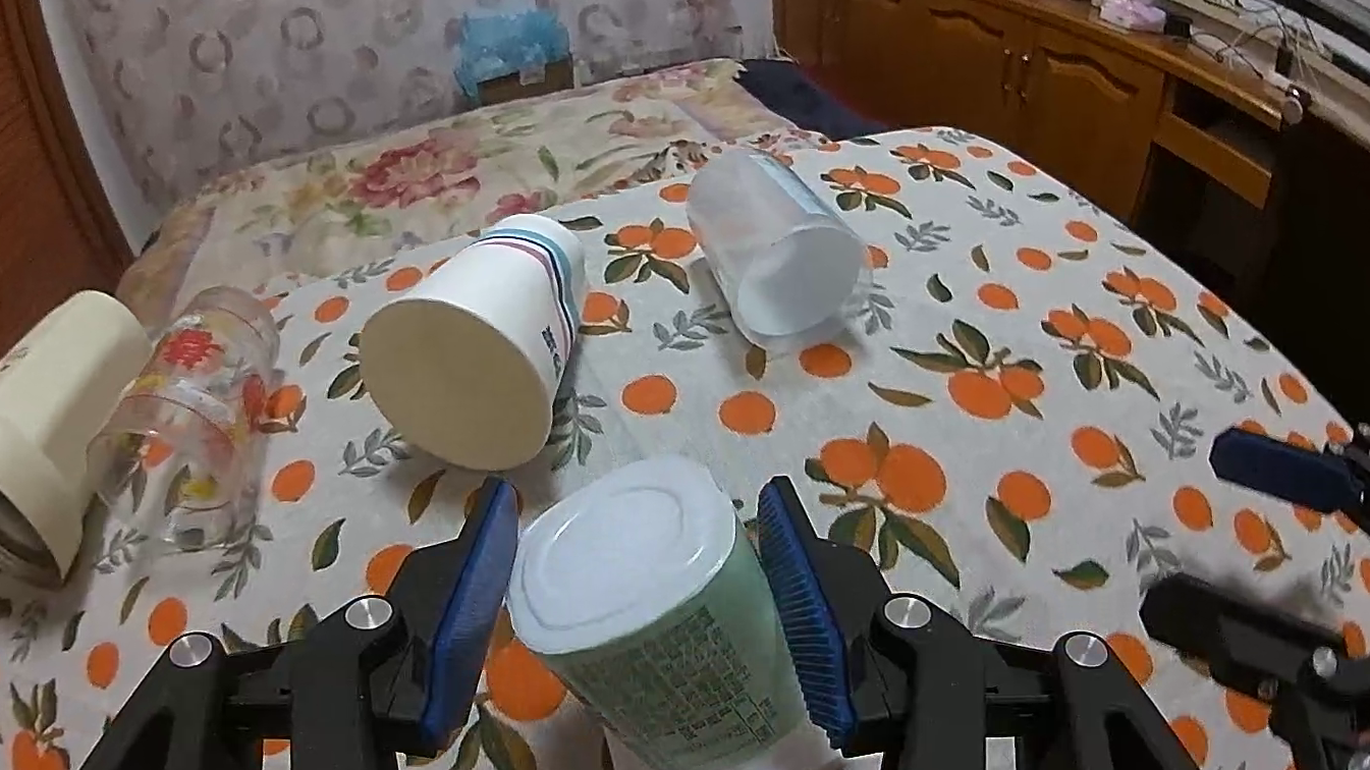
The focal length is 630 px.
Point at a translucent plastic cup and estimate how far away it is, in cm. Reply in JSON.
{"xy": [784, 257], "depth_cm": 23.5}
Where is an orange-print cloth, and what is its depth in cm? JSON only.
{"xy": [1023, 399], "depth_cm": 21.3}
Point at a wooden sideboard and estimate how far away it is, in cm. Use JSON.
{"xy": [1028, 68], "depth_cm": 113.8}
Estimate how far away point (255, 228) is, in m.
0.988
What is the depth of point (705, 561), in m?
0.097
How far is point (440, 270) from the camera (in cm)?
20.5
